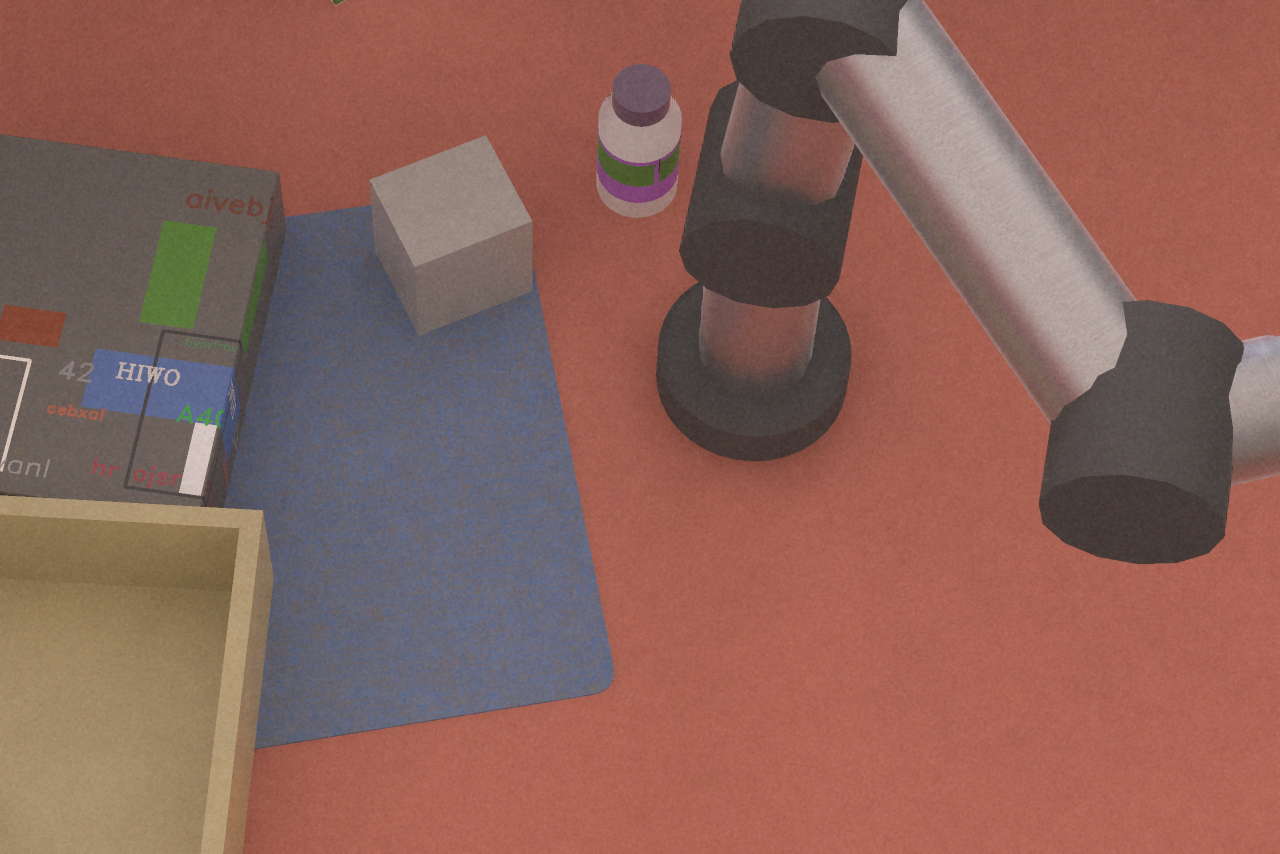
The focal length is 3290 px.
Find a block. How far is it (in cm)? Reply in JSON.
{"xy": [452, 235], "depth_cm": 166.5}
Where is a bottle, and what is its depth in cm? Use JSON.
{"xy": [638, 143], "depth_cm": 169.8}
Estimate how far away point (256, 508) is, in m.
1.666
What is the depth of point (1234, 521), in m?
1.680
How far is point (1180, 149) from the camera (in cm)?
178.7
